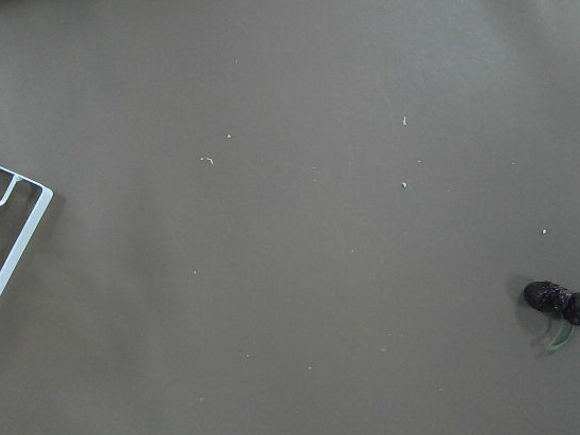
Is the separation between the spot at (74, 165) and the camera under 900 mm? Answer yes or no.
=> yes
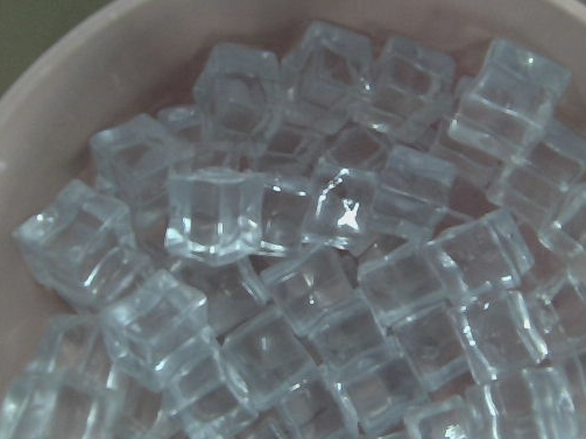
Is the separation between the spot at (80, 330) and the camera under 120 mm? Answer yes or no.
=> no
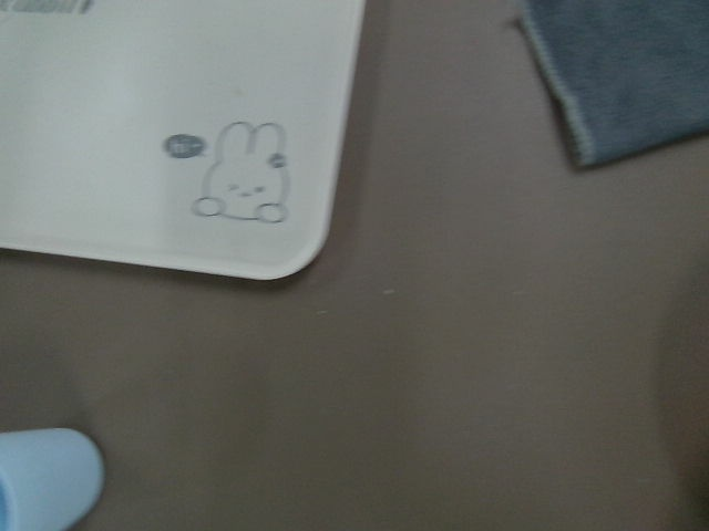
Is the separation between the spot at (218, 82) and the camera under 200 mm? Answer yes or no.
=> no
